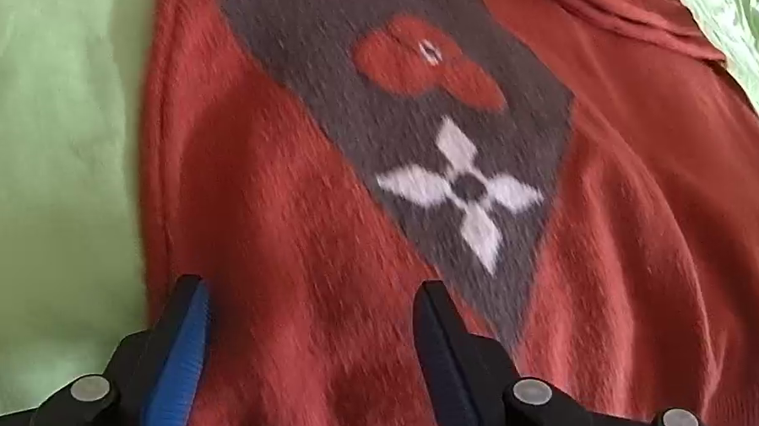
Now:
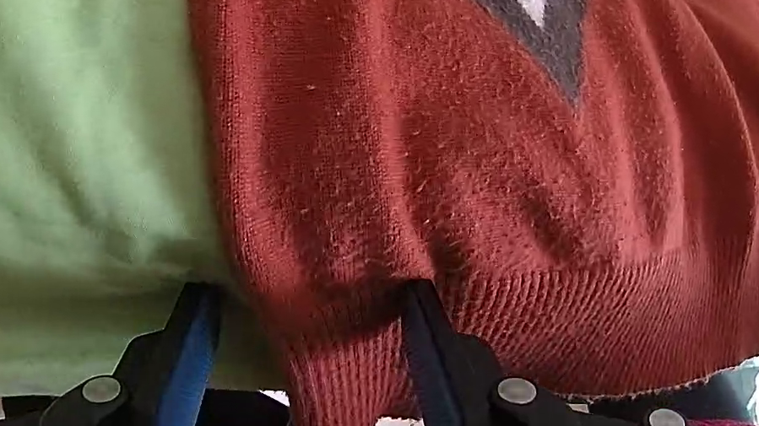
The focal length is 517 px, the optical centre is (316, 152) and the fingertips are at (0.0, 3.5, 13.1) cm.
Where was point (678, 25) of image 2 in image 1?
[644, 219]
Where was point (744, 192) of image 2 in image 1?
[694, 379]
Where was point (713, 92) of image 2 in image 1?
[673, 283]
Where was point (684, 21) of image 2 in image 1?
[650, 211]
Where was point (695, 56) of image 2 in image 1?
[658, 249]
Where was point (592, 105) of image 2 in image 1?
[533, 344]
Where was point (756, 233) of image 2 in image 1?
[704, 410]
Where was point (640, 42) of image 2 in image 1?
[599, 252]
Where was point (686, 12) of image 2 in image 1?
[655, 197]
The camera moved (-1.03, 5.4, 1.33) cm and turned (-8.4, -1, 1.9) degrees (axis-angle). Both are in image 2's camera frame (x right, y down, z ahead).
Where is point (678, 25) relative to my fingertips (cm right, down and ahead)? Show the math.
In image 1: (644, 219)
Lens distortion: too large to triangulate
Depth ≈ 18.4 cm
Right of the camera ≈ 16.1 cm
Down from the camera ≈ -5.7 cm
Offset = (right, down, depth) - fingertips = (16.1, -5.7, 18.4) - (0.0, 3.5, 13.1) = (16.1, -9.2, 5.3) cm
Would closing now pinch that exact spot? no
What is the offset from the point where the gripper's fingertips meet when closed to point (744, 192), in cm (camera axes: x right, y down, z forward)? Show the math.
In image 1: (694, 379)
Lens distortion: too large to triangulate
Depth ≈ 16.0 cm
Right of the camera ≈ 17.8 cm
Down from the camera ≈ 1.7 cm
Offset = (right, down, depth) - fingertips = (17.8, 1.7, 16.0) - (0.0, 3.5, 13.1) = (17.8, -1.8, 2.9) cm
Would closing now pinch that exact spot? no
